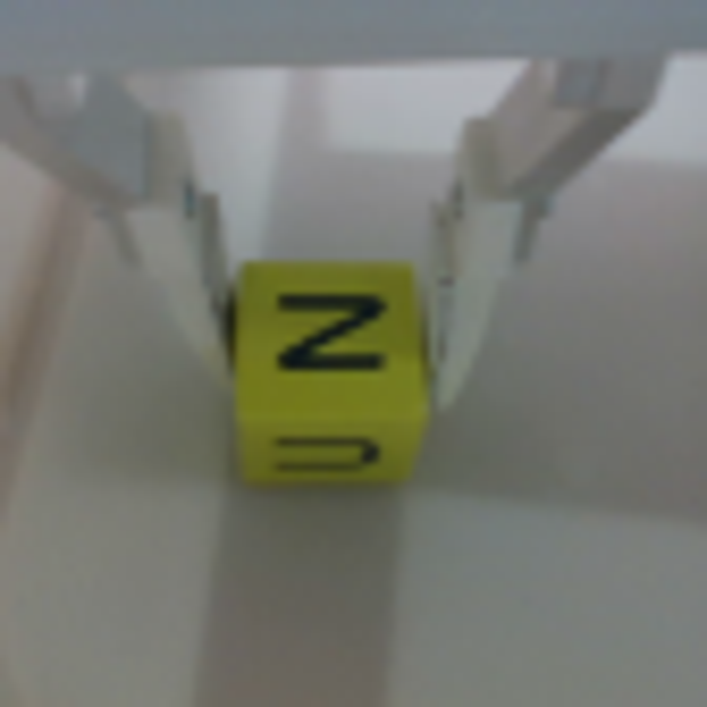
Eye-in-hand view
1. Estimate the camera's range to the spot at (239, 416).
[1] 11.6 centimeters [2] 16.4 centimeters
[2] 16.4 centimeters
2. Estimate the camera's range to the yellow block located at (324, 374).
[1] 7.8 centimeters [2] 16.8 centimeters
[2] 16.8 centimeters
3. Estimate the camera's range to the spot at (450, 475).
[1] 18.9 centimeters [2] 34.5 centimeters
[1] 18.9 centimeters
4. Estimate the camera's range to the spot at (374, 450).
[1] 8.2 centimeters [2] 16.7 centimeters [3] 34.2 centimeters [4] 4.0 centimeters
[2] 16.7 centimeters
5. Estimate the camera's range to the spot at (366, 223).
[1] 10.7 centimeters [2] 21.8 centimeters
[2] 21.8 centimeters
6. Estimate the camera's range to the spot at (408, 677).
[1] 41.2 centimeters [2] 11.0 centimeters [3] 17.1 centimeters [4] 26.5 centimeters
[3] 17.1 centimeters
